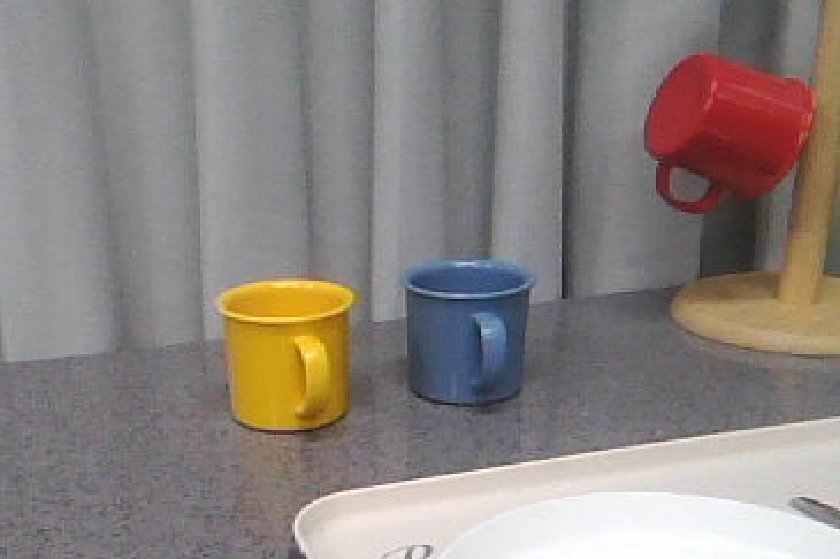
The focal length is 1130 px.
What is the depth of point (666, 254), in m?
0.87
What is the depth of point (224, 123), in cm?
75.3
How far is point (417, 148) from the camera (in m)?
0.78
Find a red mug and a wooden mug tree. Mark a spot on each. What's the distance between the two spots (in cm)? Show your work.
Red mug: pixel (728, 120), depth ≈ 68.1 cm
Wooden mug tree: pixel (795, 309), depth ≈ 76.1 cm
Offset in the image plane ≈ 13.0 cm
Depth offset = 76.1 - 68.1 = 8.0 cm
Total distance = √(offset in the image plane² + depth offset²) = √(13.0² + 8.0²) = 15.3 cm
